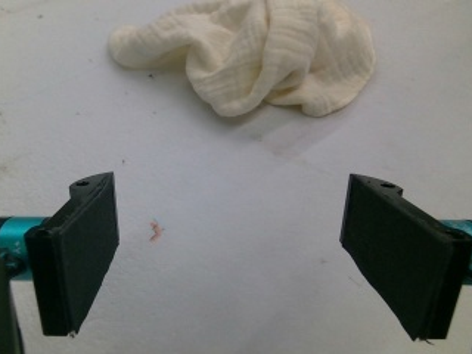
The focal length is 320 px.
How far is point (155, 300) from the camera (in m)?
0.150
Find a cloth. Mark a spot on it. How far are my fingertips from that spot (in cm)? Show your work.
Where the fingertips would meet: at (226, 198), depth ≈ 11.4 cm
Cloth: at (255, 56), depth ≈ 21.4 cm
Ahead = object depth - fingertip depth = 21.4 - 11.4 = 10.0 cm
Right of the fingertips ≈ 2.8 cm
Down from the fingertips ≈ -8.8 cm
Distance = √(ahead² + right² + down²) = √(10.0² + 2.8² + (-8.8)²) = 13.6 cm
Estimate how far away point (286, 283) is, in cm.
15.5
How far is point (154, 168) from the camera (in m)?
0.198
